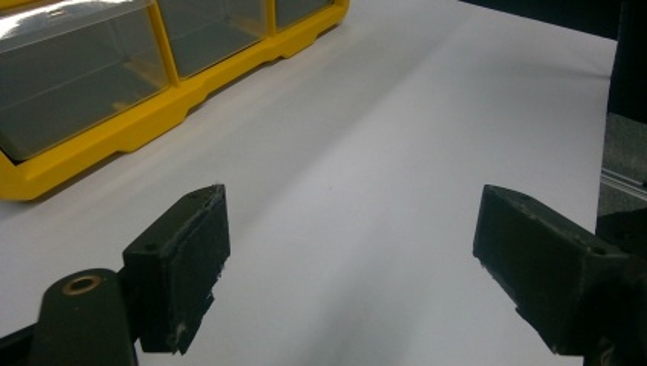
What's the 3D distance the spot at pixel [443, 279] to the spot at pixel [397, 217]? -> ~5.0 centimeters.
What's the 3D distance the spot at pixel [17, 165] to the spot at pixel [122, 298]? -> ~21.0 centimeters.
What's the 3D distance the spot at pixel [463, 334] to the spot at pixel [507, 328]? -> ~2.6 centimeters.
What's the distance to the spot at pixel [17, 165] from the camera position? -> ~20.3 centimeters.
camera distance: the spot at pixel [463, 334] less than the spot at pixel [397, 217]? Answer yes or no. -> Yes.
